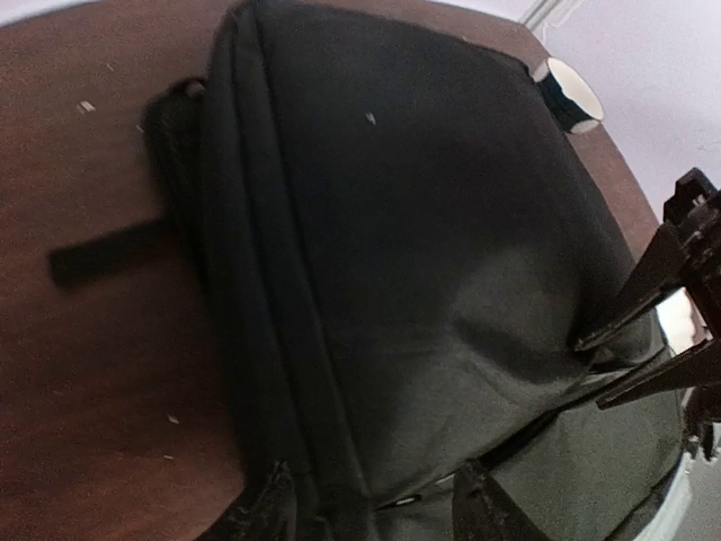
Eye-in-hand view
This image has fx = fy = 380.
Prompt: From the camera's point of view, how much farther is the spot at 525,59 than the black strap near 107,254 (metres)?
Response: 0.323 meters

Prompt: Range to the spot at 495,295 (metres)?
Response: 0.156 meters

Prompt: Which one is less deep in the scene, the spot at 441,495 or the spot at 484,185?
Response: the spot at 441,495

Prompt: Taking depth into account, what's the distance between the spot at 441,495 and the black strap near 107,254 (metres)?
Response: 0.223 meters

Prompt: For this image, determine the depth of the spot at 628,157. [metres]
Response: 0.586 meters

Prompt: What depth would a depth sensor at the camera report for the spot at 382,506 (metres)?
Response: 0.121 meters

